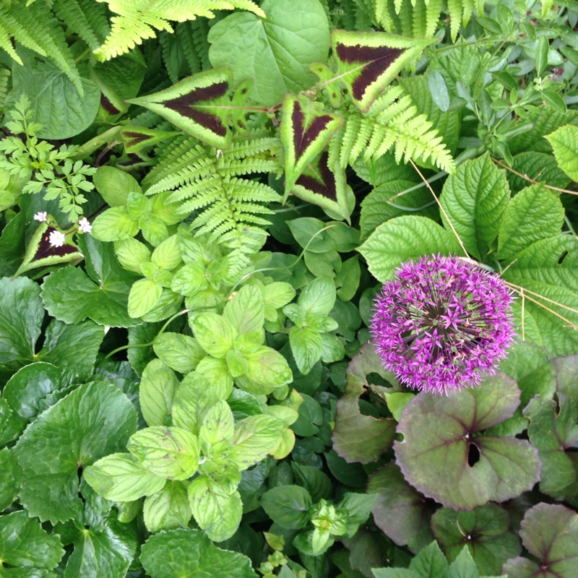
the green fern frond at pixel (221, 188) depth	55.7 cm
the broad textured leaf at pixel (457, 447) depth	56.7 cm
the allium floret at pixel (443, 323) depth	53.2 cm
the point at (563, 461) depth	56.7 cm
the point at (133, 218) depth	56.1 cm
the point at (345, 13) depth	59.9 cm
